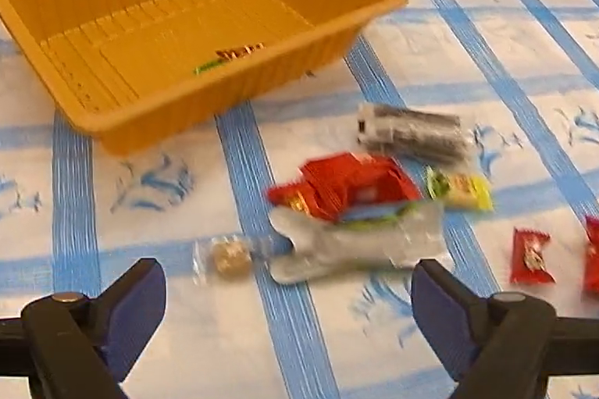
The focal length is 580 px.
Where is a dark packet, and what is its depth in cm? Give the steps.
Pixel: (413, 130)
Opposite edges: (357, 128), (474, 146)
Size in the image = sqrt((474 - 357)^2 + (146 - 128)^2) = 118 px
Physical size: about 8.4 cm
Distance from the camera = focal length * physical size / size in the image = 580 * 8.4 / 118 = 41.3 cm
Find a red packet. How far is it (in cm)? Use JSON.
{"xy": [350, 184], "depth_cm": 35.5}
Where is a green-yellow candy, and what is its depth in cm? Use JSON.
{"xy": [460, 188], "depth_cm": 37.6}
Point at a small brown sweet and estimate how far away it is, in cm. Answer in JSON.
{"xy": [229, 258], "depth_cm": 32.6}
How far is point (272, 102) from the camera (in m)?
0.433
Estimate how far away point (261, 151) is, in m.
0.397
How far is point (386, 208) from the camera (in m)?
0.370
